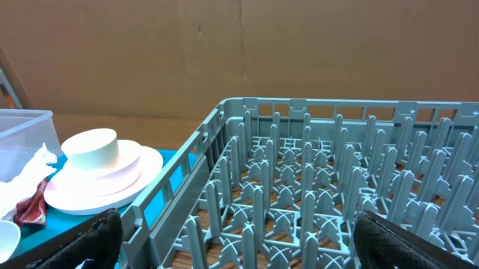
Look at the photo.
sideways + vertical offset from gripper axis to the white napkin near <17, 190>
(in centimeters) 31.2 cm left, 14.3 cm down
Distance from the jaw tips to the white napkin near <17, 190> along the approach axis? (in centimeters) 20.2 cm
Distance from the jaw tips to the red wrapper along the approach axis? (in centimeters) 18.0 cm
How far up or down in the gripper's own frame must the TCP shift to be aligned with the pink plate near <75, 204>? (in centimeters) 16.8 cm down
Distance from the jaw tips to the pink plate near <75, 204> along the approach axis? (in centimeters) 20.3 cm
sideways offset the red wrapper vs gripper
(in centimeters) 28.5 cm left
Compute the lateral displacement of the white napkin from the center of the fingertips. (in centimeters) 31.2 cm left
